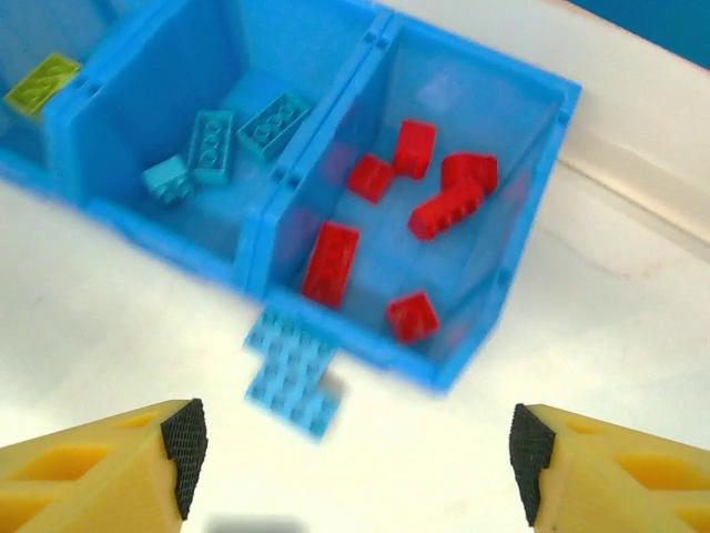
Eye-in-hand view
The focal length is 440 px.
If this photo were mirrored by mistake, on which side of the blue lego at (213, 138) would the red lego at (336, 244) appear, right or left?
Answer:
Left
Seen from the camera, is the motion left or right when the hand shifts sideways from where the blue lego at (213, 138) is to where the red lego at (336, 244) is?
Answer:
Right
